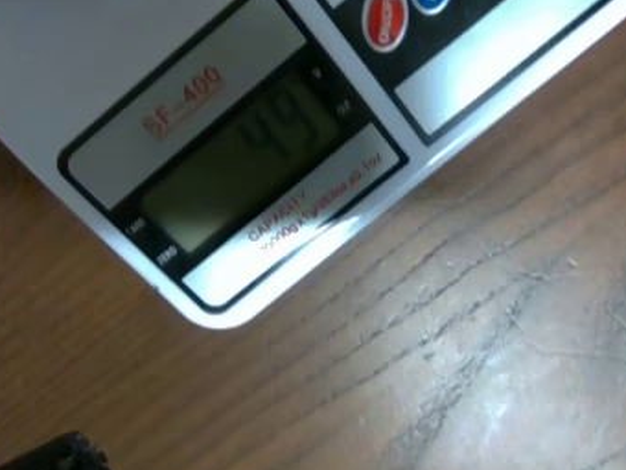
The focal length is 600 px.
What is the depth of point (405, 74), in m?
0.149
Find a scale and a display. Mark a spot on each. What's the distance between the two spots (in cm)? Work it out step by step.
Scale: at (231, 89), depth ≈ 14.3 cm
Display: at (260, 153), depth ≈ 14.9 cm
Gap in the image plane ≈ 1.6 cm
Depth gap = 14.9 - 14.3 = 0.6 cm
Straight-line distance = √(gap in the image plane² + depth gap²) = √(1.6² + 0.6²) = 1.7 cm
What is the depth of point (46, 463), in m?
0.083
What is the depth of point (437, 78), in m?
0.151
